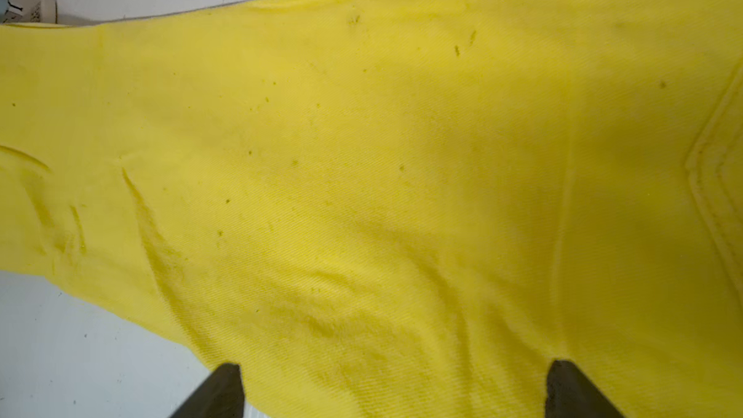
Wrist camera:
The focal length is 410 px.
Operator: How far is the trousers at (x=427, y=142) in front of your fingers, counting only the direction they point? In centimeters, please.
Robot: 12.3 cm or so.
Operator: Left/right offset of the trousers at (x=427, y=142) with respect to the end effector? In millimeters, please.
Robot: Probably 19 mm to the right.
